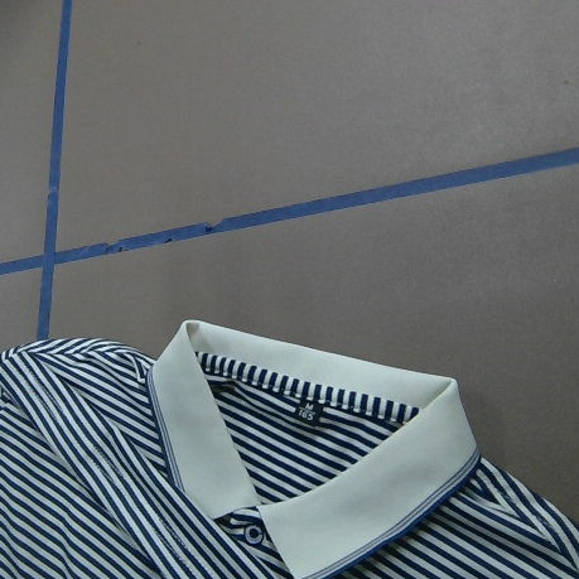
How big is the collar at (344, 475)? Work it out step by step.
Actual span ≈ 15.9 cm
Endpoints: (163, 434), (446, 498)
Span in pixels = sqrt((446 - 163)^2 + (498 - 434)^2) = 290 px
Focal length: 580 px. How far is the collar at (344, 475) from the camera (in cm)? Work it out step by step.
Depth = focal length * actual span / span in pixels = 580 * 15.9 / 290 = 31.8 cm
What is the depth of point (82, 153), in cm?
46.3
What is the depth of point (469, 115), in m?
0.369
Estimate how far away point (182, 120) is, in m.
0.443
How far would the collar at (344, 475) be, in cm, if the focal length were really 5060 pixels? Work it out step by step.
Depth = focal length * actual span / span in pixels = 5060 * 15.9 / 290 = 277.4 cm
